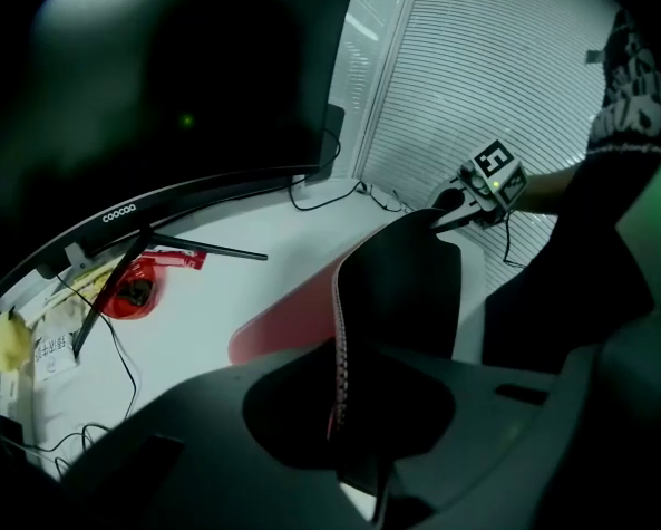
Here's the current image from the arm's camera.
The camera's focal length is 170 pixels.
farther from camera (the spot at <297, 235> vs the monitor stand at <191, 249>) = spot at <297, 235>
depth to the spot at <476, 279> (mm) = 341
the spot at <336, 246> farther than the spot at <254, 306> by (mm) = 120
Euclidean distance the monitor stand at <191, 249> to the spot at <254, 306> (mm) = 149
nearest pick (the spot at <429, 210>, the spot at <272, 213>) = spot at <429, 210>
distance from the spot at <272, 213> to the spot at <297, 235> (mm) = 97
